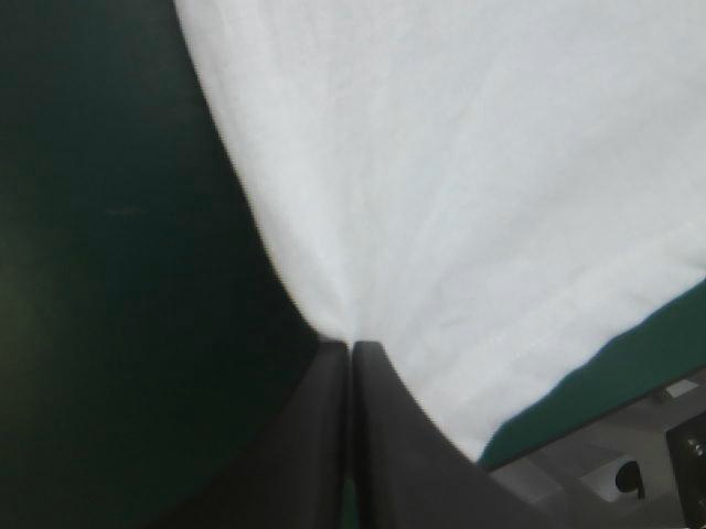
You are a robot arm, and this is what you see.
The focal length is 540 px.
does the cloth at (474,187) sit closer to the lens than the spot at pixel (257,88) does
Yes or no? no
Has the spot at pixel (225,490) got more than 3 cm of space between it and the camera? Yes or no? yes
